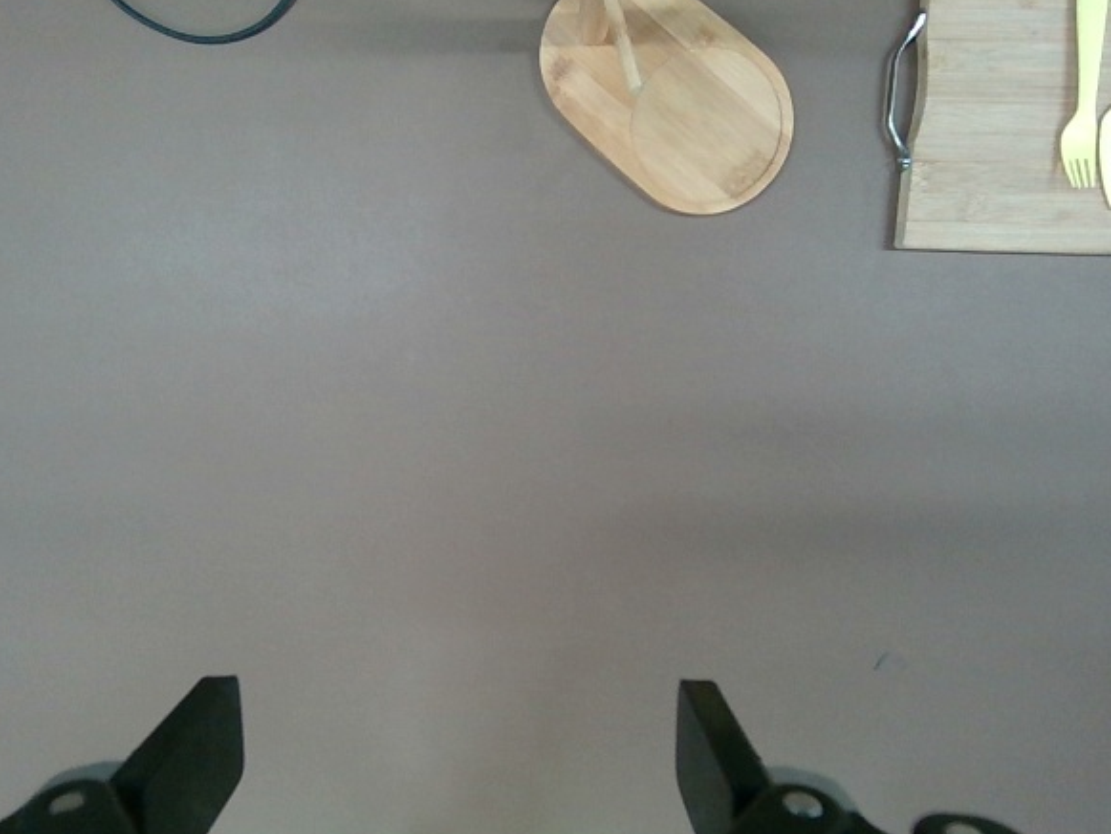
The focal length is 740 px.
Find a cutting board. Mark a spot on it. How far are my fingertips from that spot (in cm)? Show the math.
Where the fingertips would meet: at (458, 722), depth ≈ 16.4 cm
Cutting board: at (700, 136), depth ≈ 58.6 cm
Ahead = object depth - fingertip depth = 58.6 - 16.4 = 42.2 cm
Right of the fingertips ≈ 16.6 cm
Down from the fingertips ≈ -30.5 cm
Total distance = √(ahead² + right² + down²) = √(42.2² + 16.6² + (-30.5)²) = 54.7 cm
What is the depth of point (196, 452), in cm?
65.1
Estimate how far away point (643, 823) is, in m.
0.689
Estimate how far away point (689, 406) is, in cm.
62.9
